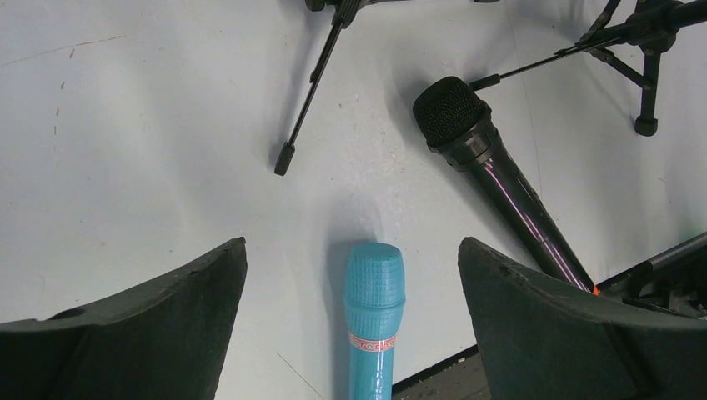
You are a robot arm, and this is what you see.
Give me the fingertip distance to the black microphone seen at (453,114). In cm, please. About 13 centimetres
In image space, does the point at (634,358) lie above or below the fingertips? Below
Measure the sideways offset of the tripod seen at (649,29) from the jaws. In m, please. Right: 0.20 metres
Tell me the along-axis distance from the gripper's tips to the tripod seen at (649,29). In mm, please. About 166 millimetres
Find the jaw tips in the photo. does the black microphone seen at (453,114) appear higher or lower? Higher
